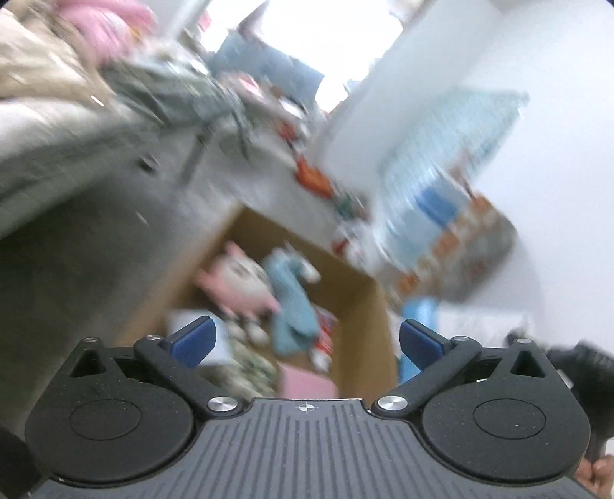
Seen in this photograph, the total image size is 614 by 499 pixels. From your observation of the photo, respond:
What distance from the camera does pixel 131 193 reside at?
1067 mm

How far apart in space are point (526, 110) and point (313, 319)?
1.40 meters

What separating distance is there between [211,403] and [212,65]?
13.779ft

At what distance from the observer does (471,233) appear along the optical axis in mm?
774

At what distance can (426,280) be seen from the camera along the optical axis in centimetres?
88.2

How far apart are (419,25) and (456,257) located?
7.507 feet

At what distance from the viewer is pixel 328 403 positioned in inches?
2.46

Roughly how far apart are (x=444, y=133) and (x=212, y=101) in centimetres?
149.9

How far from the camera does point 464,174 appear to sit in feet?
3.40

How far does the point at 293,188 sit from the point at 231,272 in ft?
6.05

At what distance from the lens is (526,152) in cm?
88.2

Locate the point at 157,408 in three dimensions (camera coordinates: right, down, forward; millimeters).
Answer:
(-35, 36, 54)

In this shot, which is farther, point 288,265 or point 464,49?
point 464,49

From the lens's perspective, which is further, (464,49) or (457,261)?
(464,49)

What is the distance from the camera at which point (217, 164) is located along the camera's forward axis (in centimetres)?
173.3

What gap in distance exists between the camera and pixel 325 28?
2.82 m

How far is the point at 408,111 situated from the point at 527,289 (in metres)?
2.01

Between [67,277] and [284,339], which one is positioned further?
[67,277]

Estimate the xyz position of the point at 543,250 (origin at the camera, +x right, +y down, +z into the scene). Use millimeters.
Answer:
(717, -13, 660)

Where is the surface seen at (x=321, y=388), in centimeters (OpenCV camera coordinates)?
(1.7, 17.2, 34.3)

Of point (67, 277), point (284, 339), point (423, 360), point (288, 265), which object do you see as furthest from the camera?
point (67, 277)

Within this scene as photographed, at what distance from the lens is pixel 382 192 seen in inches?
85.49

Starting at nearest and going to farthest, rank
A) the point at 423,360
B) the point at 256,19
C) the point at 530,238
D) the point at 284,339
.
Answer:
the point at 423,360 < the point at 284,339 < the point at 530,238 < the point at 256,19
